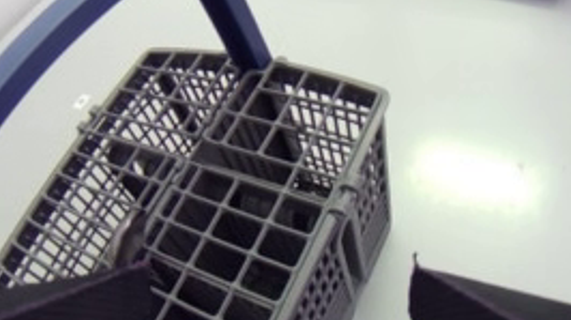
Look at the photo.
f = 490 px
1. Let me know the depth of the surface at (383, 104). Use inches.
It's about 8.3 inches away.
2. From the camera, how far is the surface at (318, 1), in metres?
Roughly 0.462 metres from the viewpoint.
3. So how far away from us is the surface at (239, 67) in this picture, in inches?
9.4 inches from the camera.
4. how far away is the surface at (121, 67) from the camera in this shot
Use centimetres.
47.0 centimetres.
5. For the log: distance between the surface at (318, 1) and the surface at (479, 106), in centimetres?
20.0 centimetres or so.
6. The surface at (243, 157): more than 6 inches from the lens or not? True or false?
true
